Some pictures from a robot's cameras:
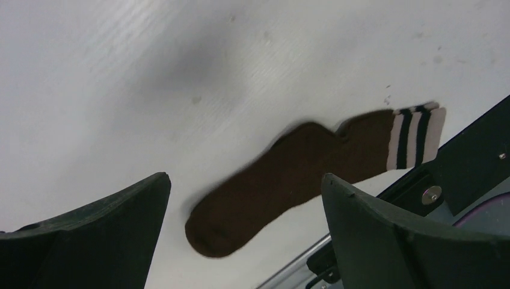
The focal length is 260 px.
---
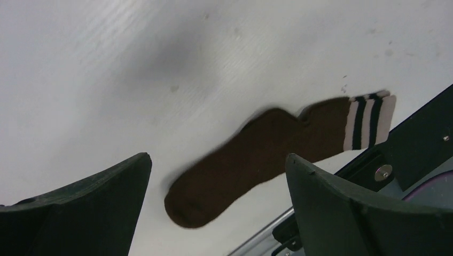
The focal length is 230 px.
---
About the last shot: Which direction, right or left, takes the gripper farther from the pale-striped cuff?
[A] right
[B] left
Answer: [B] left
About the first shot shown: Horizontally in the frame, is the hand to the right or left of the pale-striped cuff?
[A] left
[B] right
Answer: [A] left
